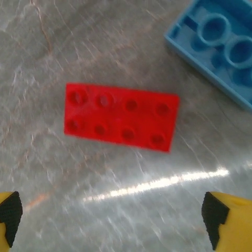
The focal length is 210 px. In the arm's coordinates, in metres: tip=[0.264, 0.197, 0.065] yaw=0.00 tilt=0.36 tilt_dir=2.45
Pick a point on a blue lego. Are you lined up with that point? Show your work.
Blue lego: at (227, 44)
Where the gripper would land: (131, 160)
Offset right in the image ≈ 0.046 m
Offset up in the image ≈ 0.070 m
Image right, in the arm's axes = (cos(yaw), sin(yaw)) = (cos(0.00), sin(0.00)) = (1.000, 0.000)
Image up, in the arm's axes = (-sin(yaw), cos(yaw)) = (0.000, 1.000)
Move = offset right × image right + offset up × image up = 0.046 × (1.000, 0.000) + 0.070 × (0.000, 1.000) = (0.046, 0.070) m
New position = tip + move = (0.264, 0.197) + (0.046, 0.070) = (0.310, 0.267) m
Distance to move = √(0.046² + 0.070²) = 0.084 m
Lined up (within 0.02 m)? 0.084 ≥ 0.02, so no
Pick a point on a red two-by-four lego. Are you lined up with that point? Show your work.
Red two-by-four lego: at (120, 124)
Where the gripper would land: (131, 160)
Offset right in the image ≈ -0.004 m
Offset up in the image ≈ 0.029 m
Image right, in the arm's axes = (cos(yaw), sin(yaw)) = (cos(0.00), sin(0.00)) = (1.000, 0.000)
Image up, in the arm's axes = (-sin(yaw), cos(yaw)) = (0.000, 1.000)
Move = offset right × image right + offset up × image up = -0.004 × (1.000, 0.000) + 0.029 × (0.000, 1.000) = (-0.004, 0.029) m
New position = tip + move = (0.264, 0.197) + (-0.004, 0.029) = (0.260, 0.226) m
Distance to move = √((-0.004)² + 0.029²) = 0.029 m
Lined up (within 0.02 m)? 0.029 ≥ 0.02, so no
